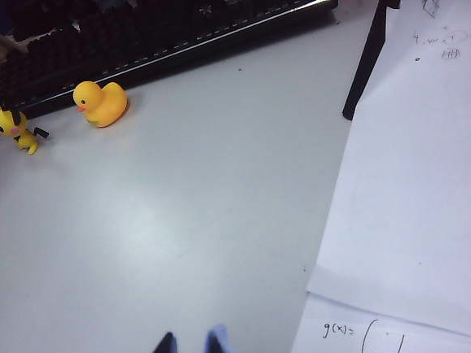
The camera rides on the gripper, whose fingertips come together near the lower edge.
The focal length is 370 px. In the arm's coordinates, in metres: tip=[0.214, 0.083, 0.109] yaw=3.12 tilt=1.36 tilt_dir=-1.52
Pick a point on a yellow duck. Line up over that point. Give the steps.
Yellow duck: pixel (102, 101)
Where the gripper would land: below the image
Offset right in the image ≈ -0.141 m
Offset up in the image ≈ 0.278 m
Image right, in the arm's axes = (cos(yaw), sin(yaw)) = (cos(3.12), sin(3.12)) = (-1.000, 0.022)
Image up, in the arm's axes = (-sin(yaw), cos(yaw)) = (-0.022, -1.000)
Move = offset right × image right + offset up × image up = -0.141 × (-1.000, 0.022) + 0.278 × (-0.022, -1.000) = (0.135, -0.281) m
New position = tip + move = (0.214, 0.083) + (0.135, -0.281) = (0.349, -0.198) m
Length of the move = √(0.135² + (-0.281)²) = 0.312 m
Lined up before the move (within 0.02 m)? 0.312 ≥ 0.02, so no
